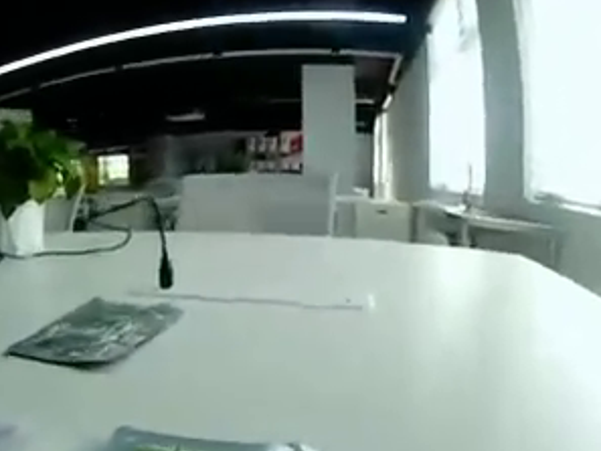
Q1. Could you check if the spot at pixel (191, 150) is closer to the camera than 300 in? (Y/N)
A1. Y

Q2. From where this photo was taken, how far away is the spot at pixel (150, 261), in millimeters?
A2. about 685 mm

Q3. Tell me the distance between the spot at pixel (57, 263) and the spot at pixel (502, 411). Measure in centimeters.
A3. about 71.7 cm

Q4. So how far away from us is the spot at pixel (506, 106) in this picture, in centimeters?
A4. about 215.6 cm

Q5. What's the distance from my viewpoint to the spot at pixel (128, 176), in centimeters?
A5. about 533.8 cm

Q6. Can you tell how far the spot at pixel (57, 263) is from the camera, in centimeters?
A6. about 67.9 cm

